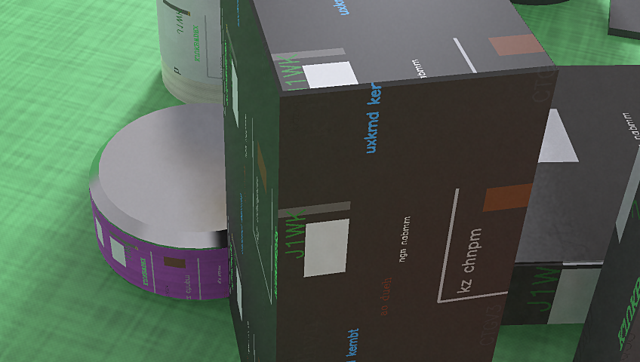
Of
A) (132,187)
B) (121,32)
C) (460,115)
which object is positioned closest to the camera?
(460,115)

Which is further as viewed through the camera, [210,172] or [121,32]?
[121,32]

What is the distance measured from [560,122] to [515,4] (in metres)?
0.155

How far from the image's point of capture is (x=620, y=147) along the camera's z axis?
1.312 feet

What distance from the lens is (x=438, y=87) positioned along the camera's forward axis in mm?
207

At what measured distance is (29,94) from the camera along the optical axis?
1.529 feet

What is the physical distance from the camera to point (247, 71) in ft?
0.797

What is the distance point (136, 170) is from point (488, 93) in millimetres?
193

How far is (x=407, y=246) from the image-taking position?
235 mm

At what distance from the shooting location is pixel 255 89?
0.233 m

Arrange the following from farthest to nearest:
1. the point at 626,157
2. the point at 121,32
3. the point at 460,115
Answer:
the point at 121,32 > the point at 626,157 > the point at 460,115

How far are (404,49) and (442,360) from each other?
0.095m

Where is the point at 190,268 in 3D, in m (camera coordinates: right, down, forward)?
(-0.046, 0.031, 0.354)

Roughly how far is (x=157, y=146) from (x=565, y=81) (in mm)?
180

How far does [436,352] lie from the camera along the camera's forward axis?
264 millimetres

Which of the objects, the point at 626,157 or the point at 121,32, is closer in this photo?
the point at 626,157

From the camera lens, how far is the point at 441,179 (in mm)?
224

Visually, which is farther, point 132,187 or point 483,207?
point 132,187

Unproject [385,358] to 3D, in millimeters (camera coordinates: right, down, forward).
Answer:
(17, 47, 261)

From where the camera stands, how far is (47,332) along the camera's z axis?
0.356 metres

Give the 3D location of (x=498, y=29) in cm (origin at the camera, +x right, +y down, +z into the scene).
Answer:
(3.9, -3.3, 22.1)

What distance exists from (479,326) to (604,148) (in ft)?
0.537

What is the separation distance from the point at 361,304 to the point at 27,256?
0.613 feet
